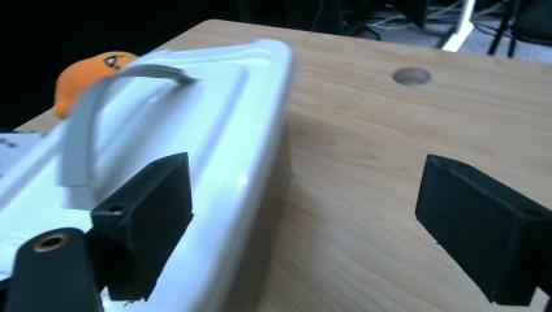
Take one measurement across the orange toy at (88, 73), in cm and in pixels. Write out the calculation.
Physical size ~ 12.5 cm
Edge pixels: (55, 102), (116, 50)
Size in the image = sqrt((116 - 55)**2 + (102 - 50)**2) = 80 px
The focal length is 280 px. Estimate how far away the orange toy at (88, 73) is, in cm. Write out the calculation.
Depth = focal length * physical size / size in the image = 280 * 12.5 / 80 = 43.8 cm
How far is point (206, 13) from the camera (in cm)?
102.1
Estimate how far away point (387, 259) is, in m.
0.226
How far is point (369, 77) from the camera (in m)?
0.407
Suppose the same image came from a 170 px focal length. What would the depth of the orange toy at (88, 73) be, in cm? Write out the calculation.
Depth = focal length * physical size / size in the image = 170 * 12.5 / 80 = 26.6 cm
